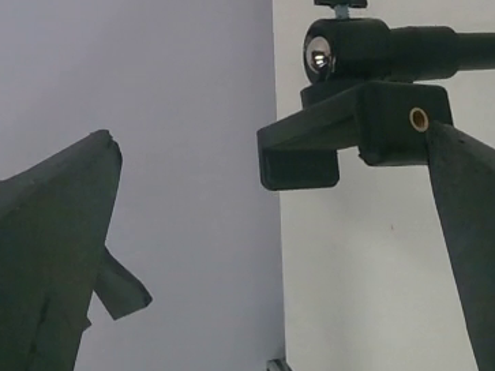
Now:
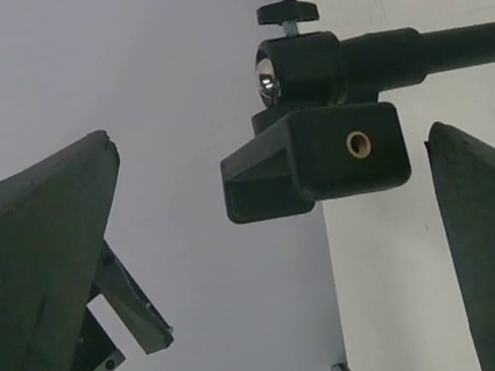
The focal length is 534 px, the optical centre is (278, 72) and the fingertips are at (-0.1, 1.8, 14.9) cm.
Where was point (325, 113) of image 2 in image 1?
[392, 87]
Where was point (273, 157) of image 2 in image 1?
[330, 125]
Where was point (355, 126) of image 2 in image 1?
[416, 102]
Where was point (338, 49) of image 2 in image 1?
[389, 36]
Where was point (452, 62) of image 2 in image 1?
[476, 62]
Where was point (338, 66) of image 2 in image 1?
[388, 51]
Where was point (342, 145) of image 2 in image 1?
[406, 118]
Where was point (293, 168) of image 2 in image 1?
[359, 134]
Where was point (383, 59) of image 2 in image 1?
[425, 50]
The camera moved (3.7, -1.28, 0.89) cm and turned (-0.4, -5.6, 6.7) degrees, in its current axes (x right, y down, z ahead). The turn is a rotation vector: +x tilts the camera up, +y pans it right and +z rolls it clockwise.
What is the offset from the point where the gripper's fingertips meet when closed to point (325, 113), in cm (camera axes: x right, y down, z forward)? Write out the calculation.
Match in image 1: (392, 87)
Lens distortion: small
With the camera's turn undone = (392, 87) rotated by (0.4, 5.6, -6.7) degrees = (449, 67)
Shift in x = 449 − 325 = 124 px
Pixels from centre = 449 − 278 = 171 px
Depth = (focal length × move right − pixels from centre × move ahead) ÷ shift = (534 × 3.7 − 171 × 0.89) ÷ 124 = (1975.8 − 152.19) ÷ 124 = 1823.61 ÷ 124 = 14.7 cm
Right of the camera = (x − centre x) × depth ÷ focal length = (325 − 278) × 14.7 ÷ 534 = 1.3 cm
Down from the camera = (y − centre y) × depth ÷ focal length = (113 − 72) × 14.7 ÷ 534 = 1.1 cm
From the fingertips = (right, down, depth) − fingertips = (1.3, 1.1, 14.7) − (-0.1, 1.8, 14.9) = (1.4, -0.7, -0.2) cm
Would closing now pinch that exact spot? yes
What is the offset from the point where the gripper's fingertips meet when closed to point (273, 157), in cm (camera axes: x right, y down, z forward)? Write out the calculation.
Match in image 1: (330, 125)
Lens distortion: small
With the camera's turn undone = (330, 125) rotated by (0.4, 5.6, -6.7) degrees = (389, 112)
Shift in x = 389 − 273 = 116 px
Pixels from centre = 389 − 278 = 111 px
Depth = (focal length × move right − pixels from centre × move ahead) ÷ shift = (534 × 3.7 − 111 × 0.89) ÷ 116 = (1975.8 − 98.79) ÷ 116 = 1877.01 ÷ 116 = 16.2 cm
Right of the camera = (x − centre x) × depth ÷ focal length = (273 − 278) × 16.2 ÷ 534 = -0.2 cm
Down from the camera = (y − centre y) × depth ÷ focal length = (157 − 72) × 16.2 ÷ 534 = 2.6 cm
From the fingertips = (right, down, depth) − fingertips = (-0.2, 2.6, 16.2) − (-0.1, 1.8, 14.9) = (-0.1, 0.8, 1.3) cm
Would closing now pinch that exact spot? maybe
